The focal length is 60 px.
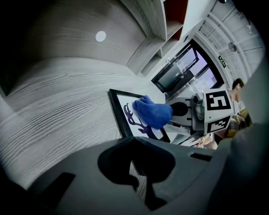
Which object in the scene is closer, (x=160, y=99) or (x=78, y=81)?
(x=78, y=81)

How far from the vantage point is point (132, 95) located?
0.208 metres

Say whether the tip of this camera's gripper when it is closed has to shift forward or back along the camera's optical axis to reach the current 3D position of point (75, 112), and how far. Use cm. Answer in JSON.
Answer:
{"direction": "back", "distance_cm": 2.6}

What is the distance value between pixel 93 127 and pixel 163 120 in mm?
147

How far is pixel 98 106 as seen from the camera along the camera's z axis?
0.389ft

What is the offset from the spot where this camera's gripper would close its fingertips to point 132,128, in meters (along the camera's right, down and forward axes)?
(-0.012, -0.008, 0.020)

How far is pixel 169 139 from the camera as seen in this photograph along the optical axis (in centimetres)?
19.6

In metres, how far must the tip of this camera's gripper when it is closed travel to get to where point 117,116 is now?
0.057

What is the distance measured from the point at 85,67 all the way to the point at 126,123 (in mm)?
231

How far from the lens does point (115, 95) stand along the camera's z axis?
154mm

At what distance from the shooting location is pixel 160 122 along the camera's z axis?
0.481 ft

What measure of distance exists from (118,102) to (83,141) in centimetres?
10.5

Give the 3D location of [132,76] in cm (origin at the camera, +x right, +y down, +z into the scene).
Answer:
(-1.1, -19.5, 38.3)

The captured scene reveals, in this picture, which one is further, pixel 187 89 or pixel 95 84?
pixel 187 89

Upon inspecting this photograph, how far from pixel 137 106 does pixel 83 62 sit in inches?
10.28

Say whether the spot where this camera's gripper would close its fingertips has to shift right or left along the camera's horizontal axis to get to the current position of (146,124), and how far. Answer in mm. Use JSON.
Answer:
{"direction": "right", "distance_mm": 24}

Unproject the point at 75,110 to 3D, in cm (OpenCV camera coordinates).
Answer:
(-10.0, 0.5, 8.6)

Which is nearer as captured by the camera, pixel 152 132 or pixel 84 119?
pixel 84 119

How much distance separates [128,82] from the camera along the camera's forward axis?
0.287 meters

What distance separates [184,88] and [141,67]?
2291mm

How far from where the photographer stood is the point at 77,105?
0.300 ft

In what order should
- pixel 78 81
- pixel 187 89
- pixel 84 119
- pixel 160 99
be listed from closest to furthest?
pixel 84 119
pixel 78 81
pixel 160 99
pixel 187 89

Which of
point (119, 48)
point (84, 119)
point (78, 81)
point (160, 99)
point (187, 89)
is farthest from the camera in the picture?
point (187, 89)

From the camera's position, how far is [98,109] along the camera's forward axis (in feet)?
0.377

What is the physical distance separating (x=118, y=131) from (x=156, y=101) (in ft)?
1.079

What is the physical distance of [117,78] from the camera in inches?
9.45

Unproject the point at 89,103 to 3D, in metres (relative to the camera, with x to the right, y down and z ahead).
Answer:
(-0.088, -0.008, 0.111)
